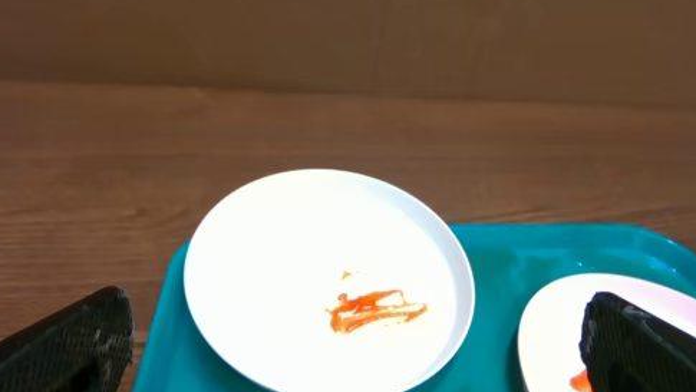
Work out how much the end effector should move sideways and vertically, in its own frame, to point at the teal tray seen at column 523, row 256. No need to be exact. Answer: 13 centimetres right / 17 centimetres down.
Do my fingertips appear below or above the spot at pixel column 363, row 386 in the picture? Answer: Above.
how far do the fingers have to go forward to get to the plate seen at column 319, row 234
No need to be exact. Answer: 22 centimetres.
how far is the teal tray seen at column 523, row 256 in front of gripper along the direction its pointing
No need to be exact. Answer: 23 centimetres.
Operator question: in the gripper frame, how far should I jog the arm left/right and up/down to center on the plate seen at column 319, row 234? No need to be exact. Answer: 3 centimetres left / 14 centimetres down.
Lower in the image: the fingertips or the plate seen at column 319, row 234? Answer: The fingertips.
